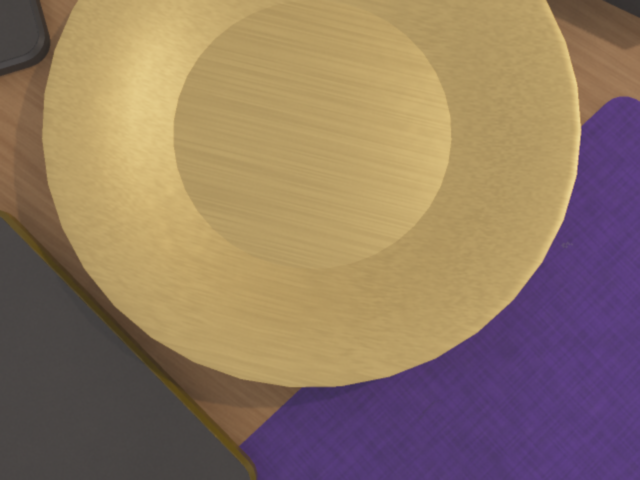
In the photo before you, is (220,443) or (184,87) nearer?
(220,443)

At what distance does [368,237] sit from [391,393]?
2.46 inches

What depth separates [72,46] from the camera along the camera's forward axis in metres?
0.209

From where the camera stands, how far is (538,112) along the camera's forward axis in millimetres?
210

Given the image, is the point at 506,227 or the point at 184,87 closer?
the point at 506,227

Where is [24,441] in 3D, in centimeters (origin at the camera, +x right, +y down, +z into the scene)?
(-11.1, 7.6, 20.5)

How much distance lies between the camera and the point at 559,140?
205 millimetres

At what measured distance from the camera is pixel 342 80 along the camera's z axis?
22.8 cm

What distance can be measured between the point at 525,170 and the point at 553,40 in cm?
5.1

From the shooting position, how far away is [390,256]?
8.53 inches

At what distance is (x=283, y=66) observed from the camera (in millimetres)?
229

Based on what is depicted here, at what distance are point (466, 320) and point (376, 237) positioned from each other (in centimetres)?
4.8

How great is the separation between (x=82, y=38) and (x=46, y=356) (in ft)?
0.405

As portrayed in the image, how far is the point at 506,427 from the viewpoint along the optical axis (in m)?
0.213

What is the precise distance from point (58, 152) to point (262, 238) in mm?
83

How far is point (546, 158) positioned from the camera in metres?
0.206

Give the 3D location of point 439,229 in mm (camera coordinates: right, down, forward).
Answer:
(47, -4, 216)

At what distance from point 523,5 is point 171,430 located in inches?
8.35

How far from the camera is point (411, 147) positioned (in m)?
0.224

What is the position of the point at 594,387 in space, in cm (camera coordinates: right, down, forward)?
(10.9, 5.8, 21.5)
